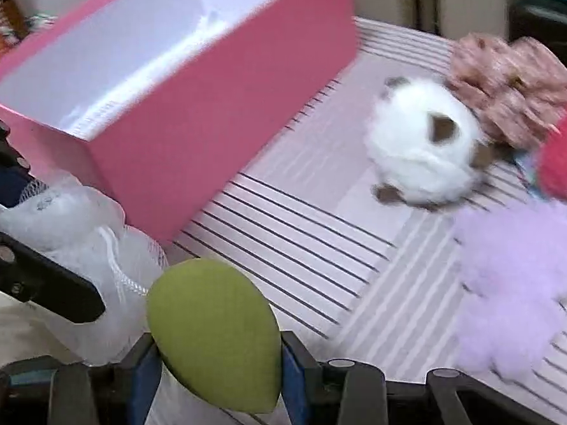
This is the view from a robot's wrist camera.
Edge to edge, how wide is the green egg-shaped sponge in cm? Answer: Probably around 3.5 cm.
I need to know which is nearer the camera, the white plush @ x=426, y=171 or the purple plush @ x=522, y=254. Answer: The purple plush is nearer the lens.
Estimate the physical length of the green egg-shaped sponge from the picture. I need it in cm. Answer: around 5.1 cm
